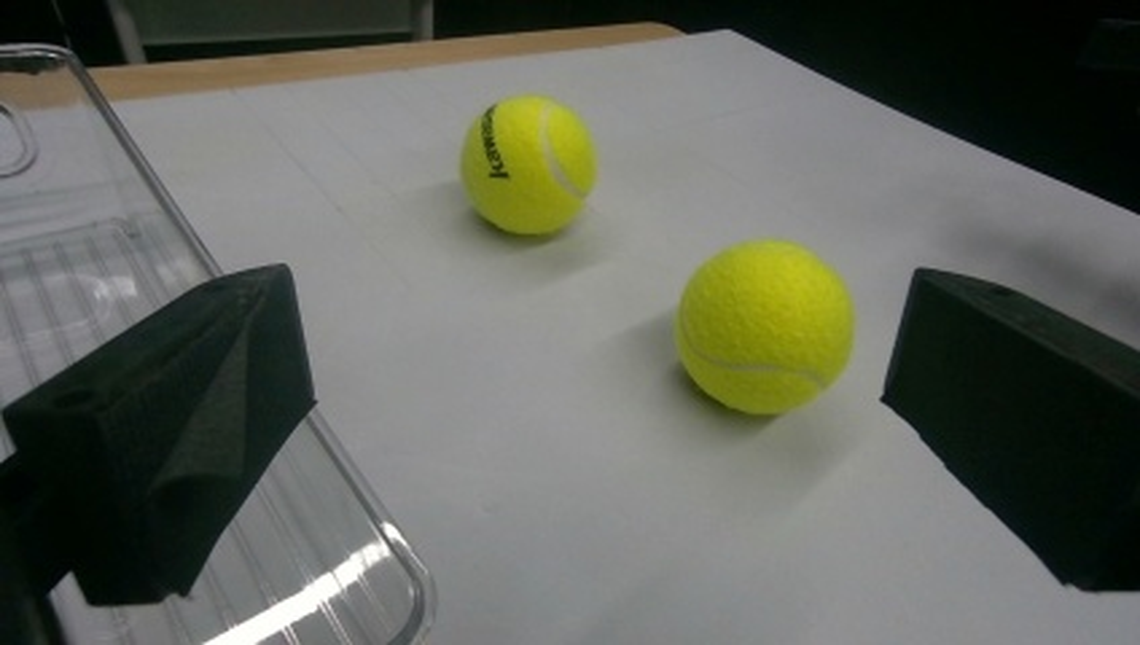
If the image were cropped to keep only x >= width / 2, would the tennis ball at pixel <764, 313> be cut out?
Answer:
no
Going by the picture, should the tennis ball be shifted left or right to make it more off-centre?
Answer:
right
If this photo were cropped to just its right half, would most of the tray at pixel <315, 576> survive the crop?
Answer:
no
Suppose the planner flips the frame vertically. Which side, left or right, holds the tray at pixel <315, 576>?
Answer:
left
